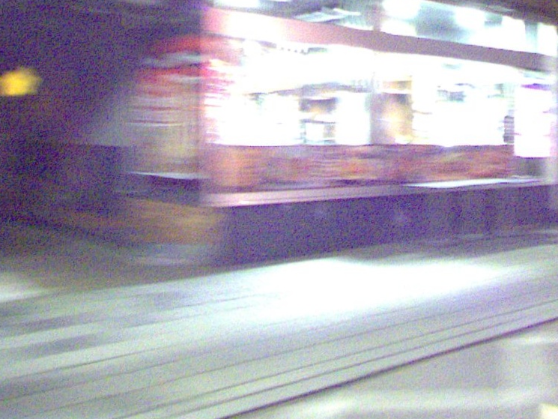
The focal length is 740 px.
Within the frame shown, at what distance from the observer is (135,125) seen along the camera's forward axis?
9.51m

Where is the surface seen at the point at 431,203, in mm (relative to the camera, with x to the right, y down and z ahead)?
(2064, -81, 9967)

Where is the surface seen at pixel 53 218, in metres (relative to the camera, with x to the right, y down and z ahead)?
(-3.05, 0.10, 10.42)

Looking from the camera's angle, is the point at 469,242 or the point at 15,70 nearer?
the point at 469,242

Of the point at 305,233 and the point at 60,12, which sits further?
the point at 60,12

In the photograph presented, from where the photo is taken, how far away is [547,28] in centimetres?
1164

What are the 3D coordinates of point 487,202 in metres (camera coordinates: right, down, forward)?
(3.05, -0.10, 10.73)

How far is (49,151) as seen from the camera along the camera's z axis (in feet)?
38.8

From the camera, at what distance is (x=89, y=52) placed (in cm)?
1045

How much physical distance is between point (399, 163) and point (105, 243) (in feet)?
12.4

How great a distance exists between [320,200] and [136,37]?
3114 mm

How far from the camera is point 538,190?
11.5 metres

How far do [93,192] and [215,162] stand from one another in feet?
10.0

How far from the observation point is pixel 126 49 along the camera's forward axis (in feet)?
31.4

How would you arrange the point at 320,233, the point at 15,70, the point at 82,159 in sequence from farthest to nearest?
the point at 15,70, the point at 82,159, the point at 320,233

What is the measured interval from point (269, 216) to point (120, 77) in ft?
9.59

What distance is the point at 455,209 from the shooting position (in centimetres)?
1029

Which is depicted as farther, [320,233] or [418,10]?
[418,10]

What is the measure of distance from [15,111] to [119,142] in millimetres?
4202

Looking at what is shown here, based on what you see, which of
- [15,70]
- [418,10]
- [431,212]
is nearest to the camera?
[431,212]

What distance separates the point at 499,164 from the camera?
10988 millimetres

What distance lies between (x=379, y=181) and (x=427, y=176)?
0.90 metres

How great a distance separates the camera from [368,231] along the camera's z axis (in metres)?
9.31
